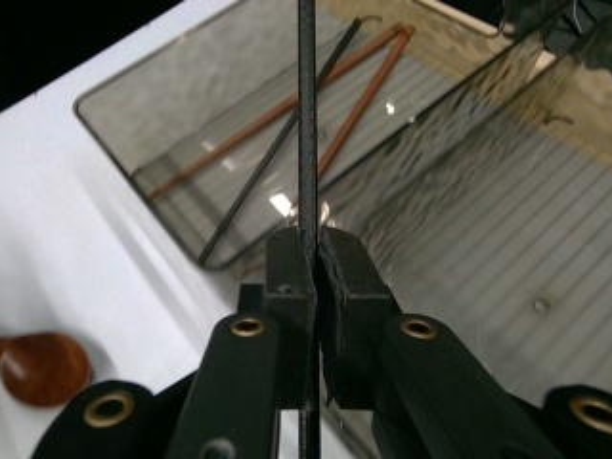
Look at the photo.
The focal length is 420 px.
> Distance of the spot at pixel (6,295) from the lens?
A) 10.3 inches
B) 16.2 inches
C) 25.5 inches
A
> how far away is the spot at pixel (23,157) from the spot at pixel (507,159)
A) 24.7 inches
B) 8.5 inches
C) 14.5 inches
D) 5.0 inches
C
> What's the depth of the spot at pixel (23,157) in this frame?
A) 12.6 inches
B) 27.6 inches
A
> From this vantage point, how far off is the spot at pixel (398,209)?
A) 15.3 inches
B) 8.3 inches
B
